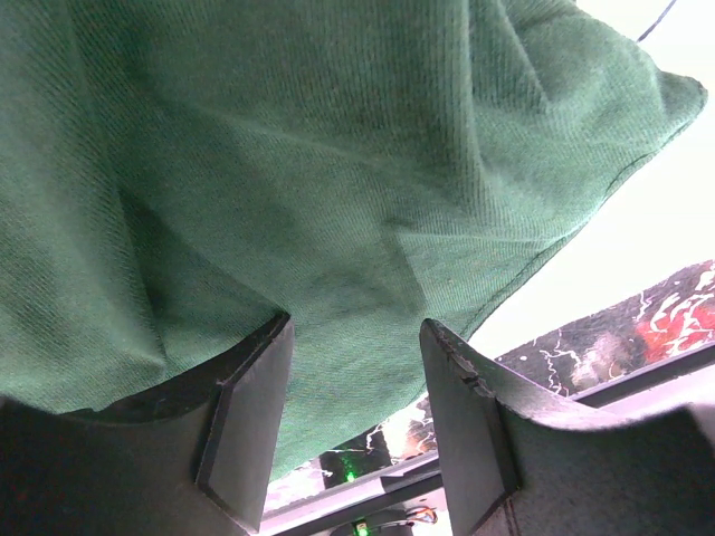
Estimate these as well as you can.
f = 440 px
> Need depth of the spot at (158,245) from the camera.
(A) 109mm (B) 169mm
(A) 109mm
> Tell me the distance from the viewpoint to the spot at (644,40).
(A) 103mm (B) 57mm
(A) 103mm
> Is the spot at (278,288) or is the spot at (661,298) the farther one from the camera?
(A) the spot at (661,298) (B) the spot at (278,288)
(A) the spot at (661,298)
> Work out how far the spot at (284,194) is from the camera's viewpoint.
(A) 218mm (B) 947mm (C) 104mm (D) 454mm
(C) 104mm
> How far is the spot at (158,93) from me, looking through this camera?
(A) 84mm (B) 131mm
(A) 84mm
> How far do you reckon the spot at (661,298) is from the spot at (278,288)?
(A) 192mm (B) 87mm (C) 40mm (D) 18mm
(A) 192mm
> How far does the spot at (562,260) lie from the point of view of this shot?
(A) 72mm (B) 106mm (C) 156mm
(C) 156mm
